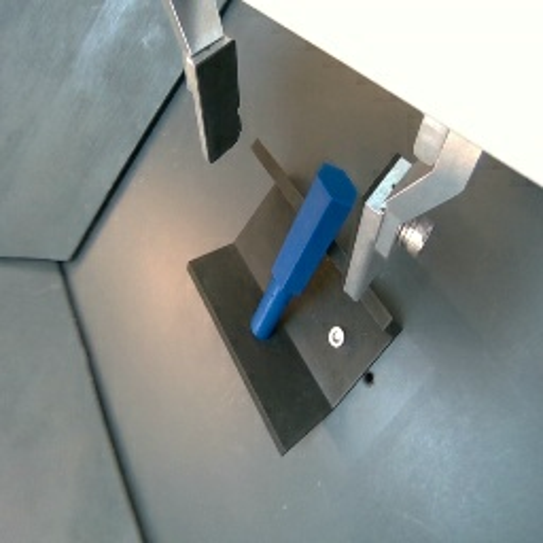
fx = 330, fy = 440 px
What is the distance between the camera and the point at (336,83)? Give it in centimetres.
25.0 cm

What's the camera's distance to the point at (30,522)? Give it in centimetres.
25.5 cm

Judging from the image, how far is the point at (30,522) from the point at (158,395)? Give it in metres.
0.115 m

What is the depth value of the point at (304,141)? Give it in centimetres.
25.6 cm

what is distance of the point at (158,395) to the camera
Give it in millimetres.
286 mm

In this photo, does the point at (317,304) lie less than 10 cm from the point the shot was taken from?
No

